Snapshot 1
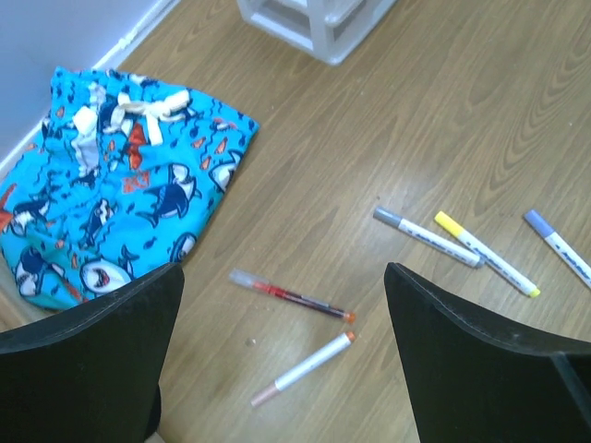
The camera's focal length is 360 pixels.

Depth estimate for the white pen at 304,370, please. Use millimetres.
From the viewpoint of this photo, the white pen at 304,370 is 362 mm away.
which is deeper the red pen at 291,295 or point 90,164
From the camera's viewpoint, the farther of the red pen at 291,295 and point 90,164 is point 90,164.
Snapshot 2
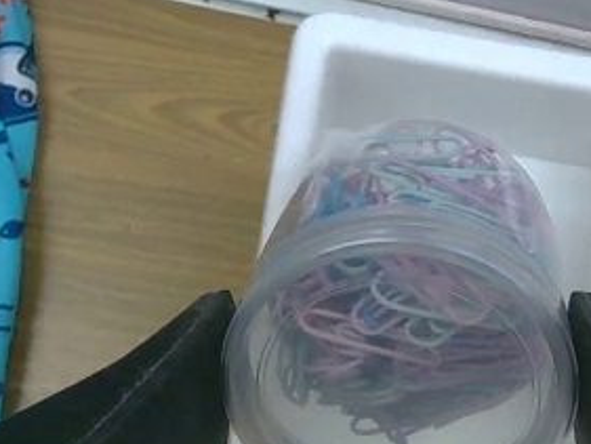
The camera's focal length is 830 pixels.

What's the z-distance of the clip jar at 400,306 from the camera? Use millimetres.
The clip jar at 400,306 has a depth from the camera of 135 mm.
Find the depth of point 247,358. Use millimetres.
Measured from the camera, point 247,358 is 139 mm away.
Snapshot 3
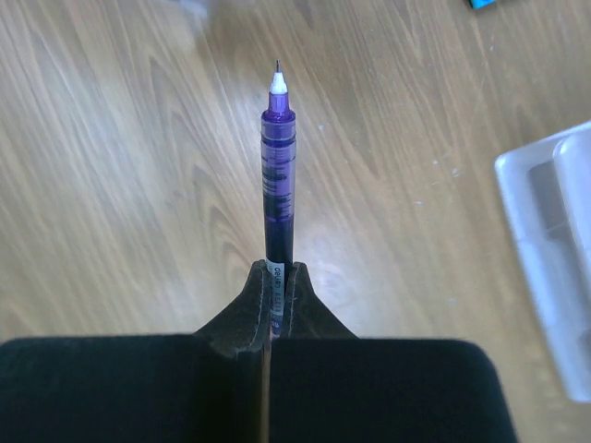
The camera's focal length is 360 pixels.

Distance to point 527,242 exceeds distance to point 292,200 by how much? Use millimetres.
The additional distance from the camera to point 527,242, beyond point 292,200, is 196 mm.
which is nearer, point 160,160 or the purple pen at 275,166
Between point 160,160 and the purple pen at 275,166, the one closer to the camera is the purple pen at 275,166.
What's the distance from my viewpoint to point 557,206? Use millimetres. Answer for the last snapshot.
The z-distance from the camera to point 557,206 is 263 mm.
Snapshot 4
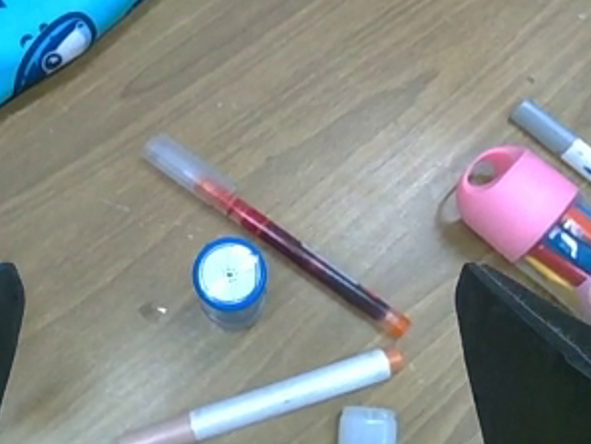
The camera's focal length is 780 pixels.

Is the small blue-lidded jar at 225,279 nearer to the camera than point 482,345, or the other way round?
Of point 482,345 and the small blue-lidded jar at 225,279, nearest the camera position is point 482,345.
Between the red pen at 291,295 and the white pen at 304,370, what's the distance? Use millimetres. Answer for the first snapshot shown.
The distance of the red pen at 291,295 from the white pen at 304,370 is about 76 mm.
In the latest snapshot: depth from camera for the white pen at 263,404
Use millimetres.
The depth of the white pen at 263,404 is 329 mm.
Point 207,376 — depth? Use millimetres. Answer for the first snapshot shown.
The distance from the camera to point 207,376 is 379 mm.
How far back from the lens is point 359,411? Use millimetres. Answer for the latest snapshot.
From the lens, point 359,411 is about 328 mm away.
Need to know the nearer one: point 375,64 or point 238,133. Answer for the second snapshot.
Between point 375,64 and point 238,133, the lens is nearest to point 375,64.
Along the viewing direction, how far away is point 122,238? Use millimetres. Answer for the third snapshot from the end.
Point 122,238 is at a depth of 459 mm.
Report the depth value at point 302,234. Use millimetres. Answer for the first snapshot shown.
Point 302,234 has a depth from the camera of 409 mm.
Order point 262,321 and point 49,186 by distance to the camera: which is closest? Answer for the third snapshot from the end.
Of point 262,321 and point 49,186, the shallower in depth is point 262,321.
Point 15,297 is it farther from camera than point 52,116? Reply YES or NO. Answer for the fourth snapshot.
NO
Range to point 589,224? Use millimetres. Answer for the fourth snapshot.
From where the picture was taken, point 589,224 is about 327 mm away.
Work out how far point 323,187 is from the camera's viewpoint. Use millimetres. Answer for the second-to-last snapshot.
Relative to the camera, point 323,187 sits at a depth of 299 mm.
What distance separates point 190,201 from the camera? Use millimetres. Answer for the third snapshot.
The distance from the camera to point 190,201 is 287 mm.
